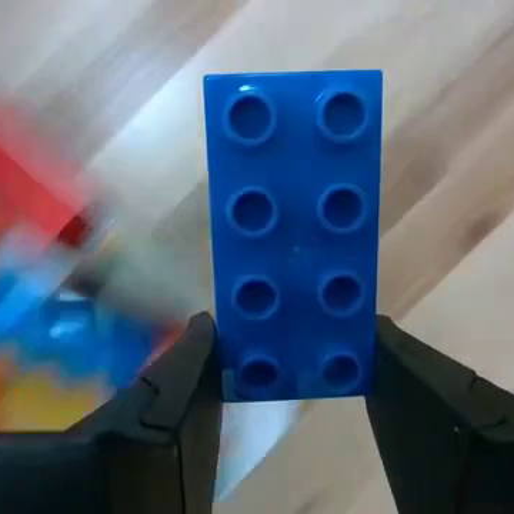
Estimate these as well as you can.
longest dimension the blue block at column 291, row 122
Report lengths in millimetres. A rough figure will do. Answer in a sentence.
It's about 62mm long.
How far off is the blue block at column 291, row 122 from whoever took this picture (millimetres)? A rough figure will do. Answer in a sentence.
The camera is 83mm from the blue block at column 291, row 122.
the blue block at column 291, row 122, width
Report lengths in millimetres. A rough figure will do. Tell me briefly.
31mm wide.
